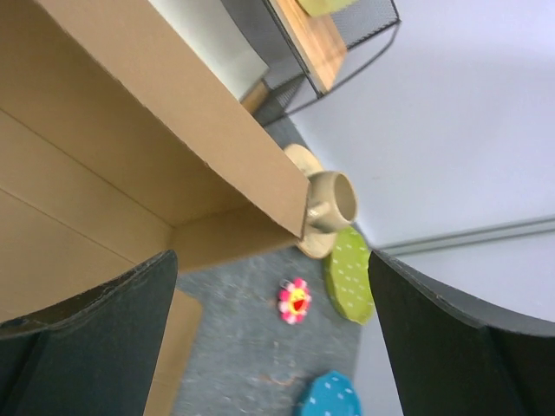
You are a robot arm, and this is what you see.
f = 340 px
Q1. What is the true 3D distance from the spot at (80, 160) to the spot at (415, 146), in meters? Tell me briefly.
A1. About 0.574 m.

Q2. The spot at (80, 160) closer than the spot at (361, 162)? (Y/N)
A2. Y

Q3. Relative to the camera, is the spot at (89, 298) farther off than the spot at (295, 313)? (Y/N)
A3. N

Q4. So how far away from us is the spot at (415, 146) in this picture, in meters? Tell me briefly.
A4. Estimated at 0.657 m.

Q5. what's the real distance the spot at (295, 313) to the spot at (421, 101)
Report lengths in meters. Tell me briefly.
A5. Around 0.423 m, point to point.

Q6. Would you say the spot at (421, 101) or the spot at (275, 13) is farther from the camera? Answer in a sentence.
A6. The spot at (421, 101) is the more distant one.

